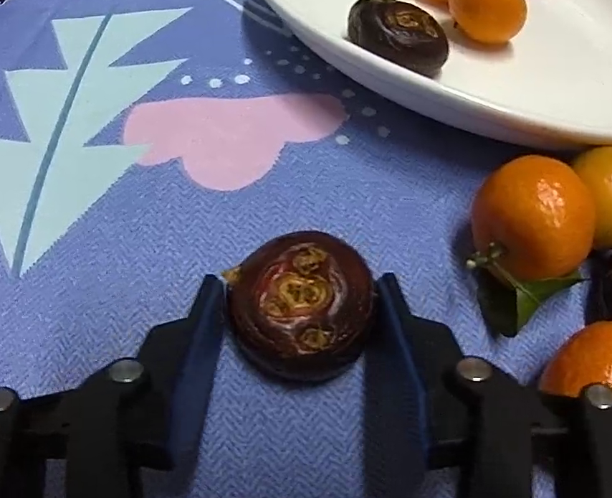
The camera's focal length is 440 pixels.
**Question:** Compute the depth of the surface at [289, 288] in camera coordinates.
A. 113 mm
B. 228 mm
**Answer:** A

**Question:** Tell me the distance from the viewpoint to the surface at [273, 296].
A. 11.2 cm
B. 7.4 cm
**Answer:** A

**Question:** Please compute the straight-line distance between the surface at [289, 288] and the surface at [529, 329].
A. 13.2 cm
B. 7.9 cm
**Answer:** B

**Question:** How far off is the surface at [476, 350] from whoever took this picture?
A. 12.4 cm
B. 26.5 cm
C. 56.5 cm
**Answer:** A

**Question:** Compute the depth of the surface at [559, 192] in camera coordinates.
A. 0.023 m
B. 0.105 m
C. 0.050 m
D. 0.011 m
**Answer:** B

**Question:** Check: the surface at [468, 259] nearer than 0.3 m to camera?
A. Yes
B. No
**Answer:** A

